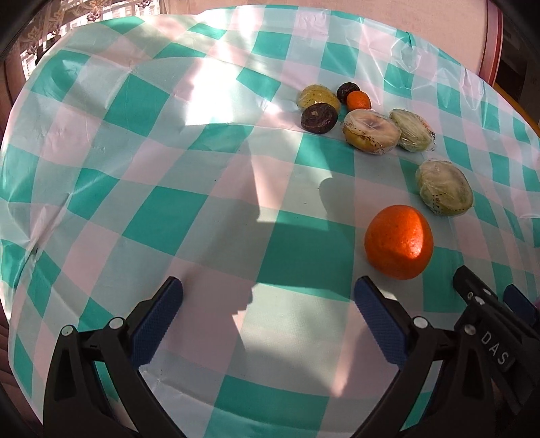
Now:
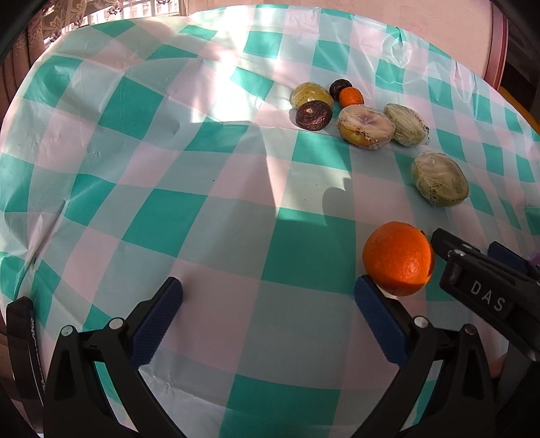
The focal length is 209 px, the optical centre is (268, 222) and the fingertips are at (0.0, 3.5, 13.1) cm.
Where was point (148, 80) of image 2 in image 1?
[155, 78]
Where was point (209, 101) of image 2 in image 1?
[215, 101]
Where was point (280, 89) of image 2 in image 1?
[287, 91]
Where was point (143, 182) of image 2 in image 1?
[146, 179]
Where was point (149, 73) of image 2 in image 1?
[156, 71]
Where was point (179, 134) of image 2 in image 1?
[184, 133]
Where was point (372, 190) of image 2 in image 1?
[375, 195]
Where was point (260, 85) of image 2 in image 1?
[267, 86]
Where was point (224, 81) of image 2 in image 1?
[230, 80]
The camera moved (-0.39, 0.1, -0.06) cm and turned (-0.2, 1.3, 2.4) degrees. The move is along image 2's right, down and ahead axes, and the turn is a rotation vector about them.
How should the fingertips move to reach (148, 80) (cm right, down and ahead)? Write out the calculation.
Same point in image 1: (155, 78)
Lens distortion: too large to triangulate
Estimated depth ≈ 14.3 cm
Right of the camera ≈ -11.7 cm
Down from the camera ≈ -13.9 cm
Offset = (right, down, depth) - fingertips = (-11.7, -13.9, 14.3) - (0.0, 3.5, 13.1) = (-11.7, -17.4, 1.2) cm
Would the fingertips close on that exact spot? no
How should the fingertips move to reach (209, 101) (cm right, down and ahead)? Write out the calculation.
Same point in image 1: (215, 101)
Lens distortion: too large to triangulate
Estimated depth ≈ 21.0 cm
Right of the camera ≈ -7.0 cm
Down from the camera ≈ -14.3 cm
Offset = (right, down, depth) - fingertips = (-7.0, -14.3, 21.0) - (0.0, 3.5, 13.1) = (-7.0, -17.8, 7.9) cm
Would the fingertips close on that exact spot? no
